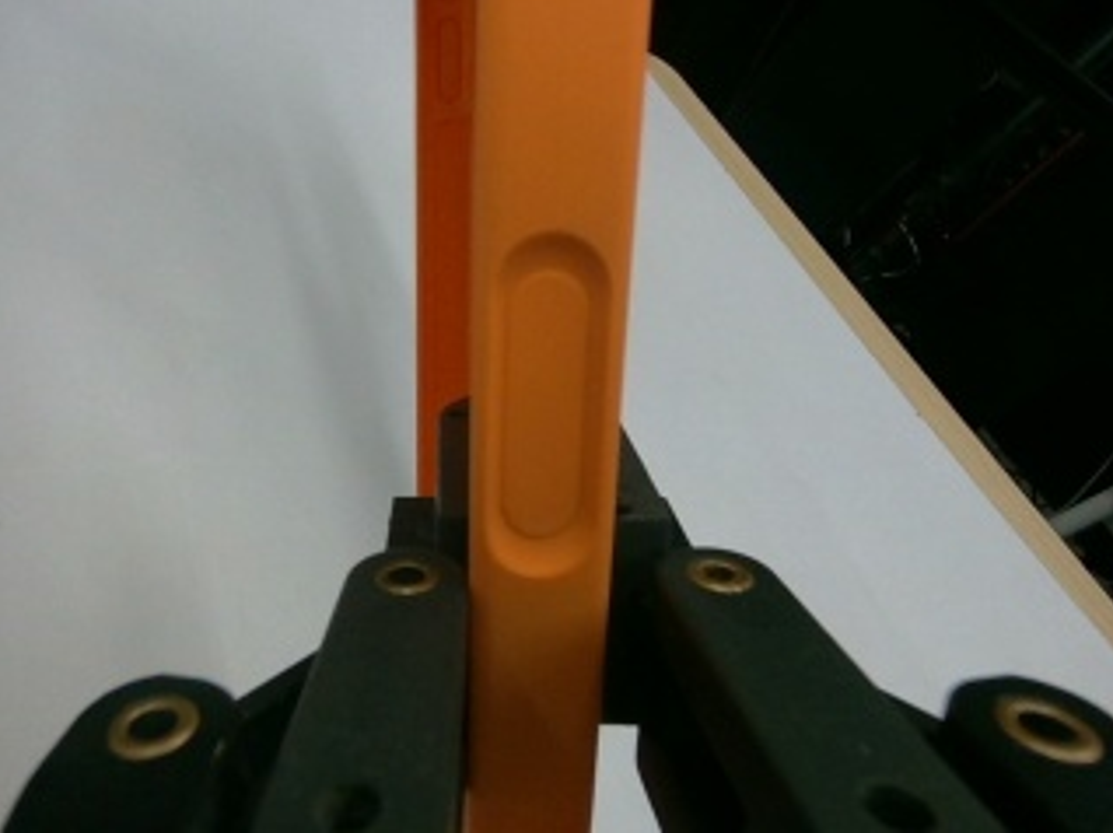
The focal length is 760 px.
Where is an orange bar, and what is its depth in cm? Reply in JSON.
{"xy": [558, 47], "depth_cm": 5.6}
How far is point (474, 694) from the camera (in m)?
0.073
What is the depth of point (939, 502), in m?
0.353
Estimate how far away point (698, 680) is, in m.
0.062
